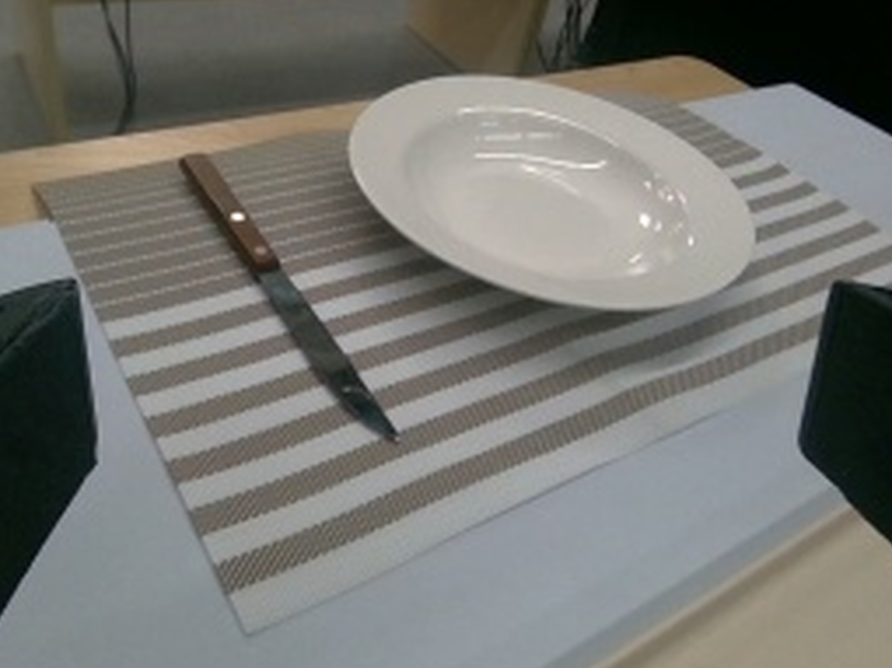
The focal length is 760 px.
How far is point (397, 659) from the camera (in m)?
0.232
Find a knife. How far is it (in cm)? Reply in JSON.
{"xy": [320, 344], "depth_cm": 32.7}
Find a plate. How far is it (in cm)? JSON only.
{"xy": [519, 173], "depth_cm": 45.0}
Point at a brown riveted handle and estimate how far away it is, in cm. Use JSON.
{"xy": [211, 187], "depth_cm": 39.5}
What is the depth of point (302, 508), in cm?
26.8
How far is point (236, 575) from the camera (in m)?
0.245
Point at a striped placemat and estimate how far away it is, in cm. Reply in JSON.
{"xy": [529, 389], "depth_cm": 32.6}
